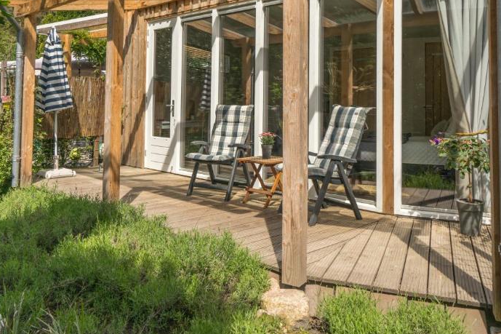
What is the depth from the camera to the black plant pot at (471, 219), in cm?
364.5
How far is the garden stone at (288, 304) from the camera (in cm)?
263.3
